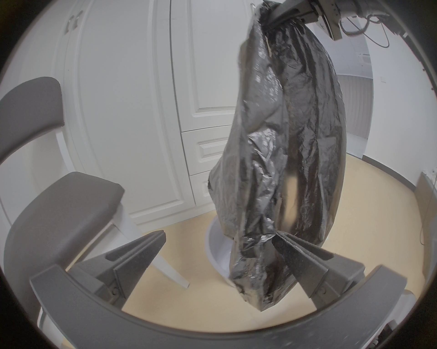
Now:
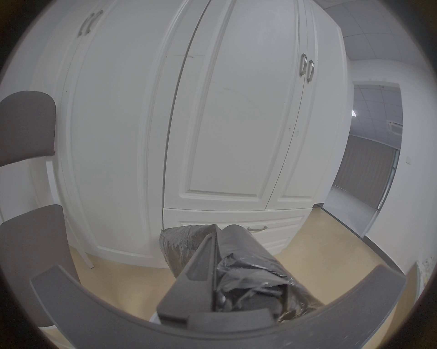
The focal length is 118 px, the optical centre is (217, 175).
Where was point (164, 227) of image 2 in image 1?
[185, 153]
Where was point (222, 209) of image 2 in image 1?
[229, 123]
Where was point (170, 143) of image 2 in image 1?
[175, 74]
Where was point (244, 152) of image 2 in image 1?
[230, 72]
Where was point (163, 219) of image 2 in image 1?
[183, 145]
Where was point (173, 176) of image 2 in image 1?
[183, 99]
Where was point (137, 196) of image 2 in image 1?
[155, 128]
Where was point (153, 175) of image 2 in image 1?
[167, 102]
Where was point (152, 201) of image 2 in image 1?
[170, 128]
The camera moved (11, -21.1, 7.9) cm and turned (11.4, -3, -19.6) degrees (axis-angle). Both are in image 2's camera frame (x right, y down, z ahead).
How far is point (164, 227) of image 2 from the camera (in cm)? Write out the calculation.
Same point in image 1: (185, 153)
Lens distortion: too large to triangulate
Depth ≈ 38.3 cm
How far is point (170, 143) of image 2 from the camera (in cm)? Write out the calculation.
Same point in image 1: (175, 74)
Lens distortion: too large to triangulate
Depth ≈ 29.1 cm
